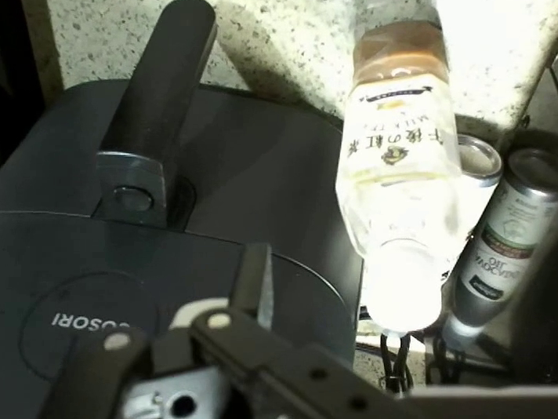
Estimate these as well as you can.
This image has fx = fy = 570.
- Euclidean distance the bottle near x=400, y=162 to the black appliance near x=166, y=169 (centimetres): 11.4
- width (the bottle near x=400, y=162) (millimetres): 58
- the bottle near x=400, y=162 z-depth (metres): 0.265
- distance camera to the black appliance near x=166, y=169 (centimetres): 28.4
